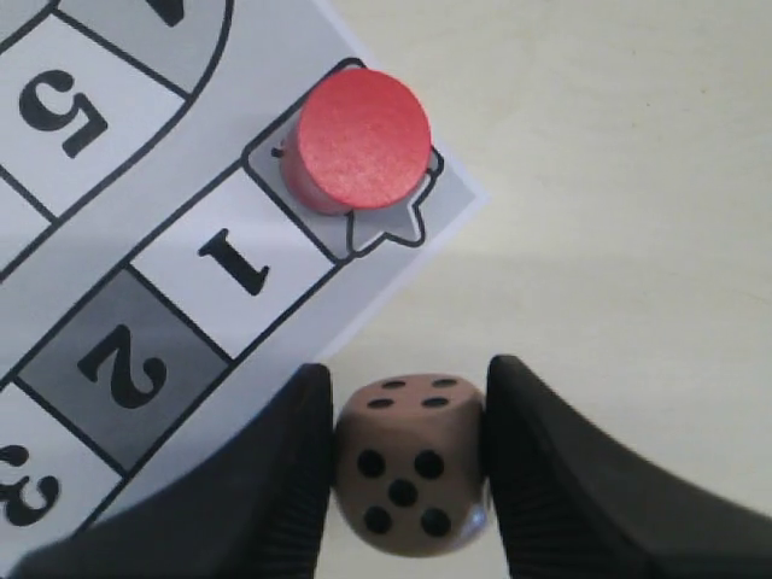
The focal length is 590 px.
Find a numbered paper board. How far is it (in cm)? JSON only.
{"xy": [170, 282], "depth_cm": 18.7}
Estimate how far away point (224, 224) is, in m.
0.190
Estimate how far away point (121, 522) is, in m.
0.064
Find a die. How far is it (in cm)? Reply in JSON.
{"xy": [411, 489], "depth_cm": 11.2}
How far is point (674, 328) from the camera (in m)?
0.233
